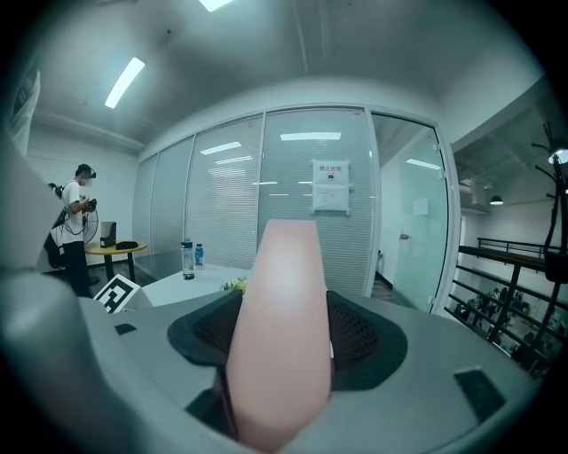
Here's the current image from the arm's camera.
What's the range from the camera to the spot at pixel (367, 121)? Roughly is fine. ~99 cm
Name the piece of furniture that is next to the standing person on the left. a round wooden table
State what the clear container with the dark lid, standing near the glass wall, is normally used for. holding drinks
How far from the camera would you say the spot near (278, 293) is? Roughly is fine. ~9 cm
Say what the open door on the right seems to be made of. The door seems to be made of glass with a metal frame.
